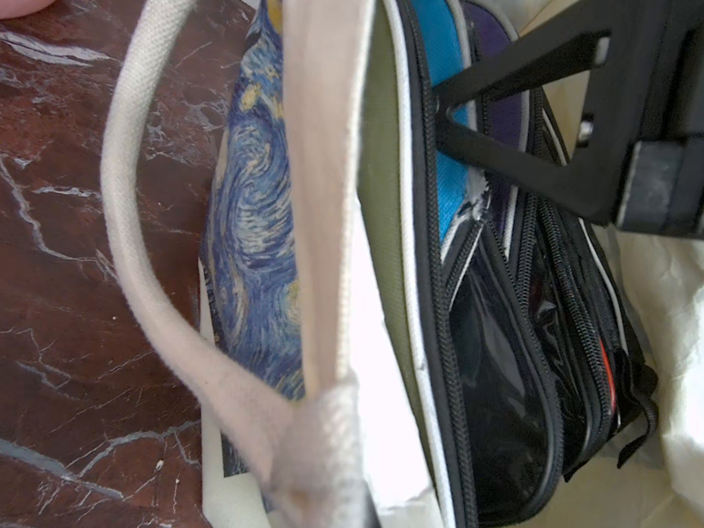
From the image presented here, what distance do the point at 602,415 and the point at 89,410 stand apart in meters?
0.258

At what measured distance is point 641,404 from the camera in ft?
0.652

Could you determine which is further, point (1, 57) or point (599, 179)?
point (1, 57)

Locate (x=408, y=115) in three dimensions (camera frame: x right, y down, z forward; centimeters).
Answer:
(1.8, -4.5, 12.6)

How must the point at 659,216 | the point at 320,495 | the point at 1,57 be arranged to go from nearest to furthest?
1. the point at 320,495
2. the point at 659,216
3. the point at 1,57

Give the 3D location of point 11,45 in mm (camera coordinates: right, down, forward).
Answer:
(-228, -136, 250)

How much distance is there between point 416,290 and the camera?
4.68 inches

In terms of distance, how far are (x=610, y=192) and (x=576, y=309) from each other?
0.093 metres

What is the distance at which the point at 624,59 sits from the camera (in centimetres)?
11.0

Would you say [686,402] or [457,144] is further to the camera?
[686,402]

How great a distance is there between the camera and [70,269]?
0.216m

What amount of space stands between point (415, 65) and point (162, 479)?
0.224 m

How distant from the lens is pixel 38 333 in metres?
0.193

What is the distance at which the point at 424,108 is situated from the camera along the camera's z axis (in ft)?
0.432

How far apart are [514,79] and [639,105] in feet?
0.147

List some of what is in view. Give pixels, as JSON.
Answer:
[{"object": "clear case", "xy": [495, 394]}, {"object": "purple case", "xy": [492, 32]}, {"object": "olive case", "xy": [384, 196]}, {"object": "teal case", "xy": [427, 24]}]

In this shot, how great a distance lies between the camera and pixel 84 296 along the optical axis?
0.214 meters

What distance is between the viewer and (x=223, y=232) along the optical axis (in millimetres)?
178
